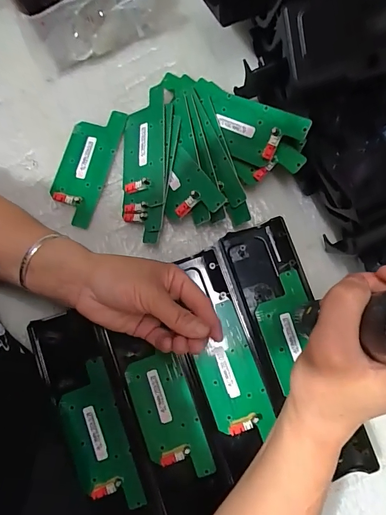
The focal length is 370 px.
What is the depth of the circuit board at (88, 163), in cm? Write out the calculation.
Opposite edges: (114, 111), (72, 225)
Physical size ≈ 13.3 cm
Size in pixels = sqrt((114 - 72)^2 + (225 - 111)^2) = 121 px
Distance = focal length * physical size / size in pixels = 370 * 13.3 / 121 = 40.7 cm
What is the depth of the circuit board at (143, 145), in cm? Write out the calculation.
Opposite edges: (151, 88), (150, 206)
Physical size ≈ 12.5 cm
Size in pixels = sqrt((151 - 150)^2 + (206 - 88)^2) = 118 px
Distance = focal length * physical size / size in pixels = 370 * 12.5 / 118 = 39.2 cm
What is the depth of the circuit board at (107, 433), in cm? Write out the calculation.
Opposite edges: (88, 360), (134, 509)
Physical size ≈ 14.6 cm
Size in pixels = sqrt((134 - 88)^2 + (509 - 360)^2) = 156 px
Distance = focal length * physical size / size in pixels = 370 * 14.6 / 156 = 34.6 cm
